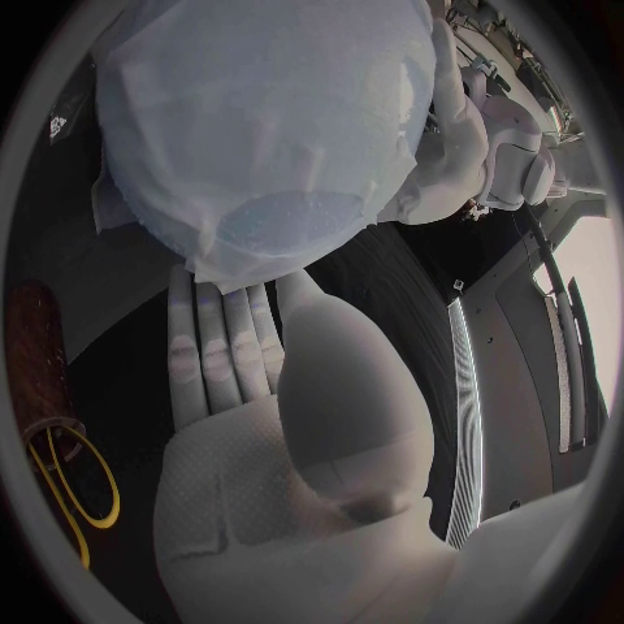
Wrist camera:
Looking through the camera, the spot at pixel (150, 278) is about 17.8 centimeters away.
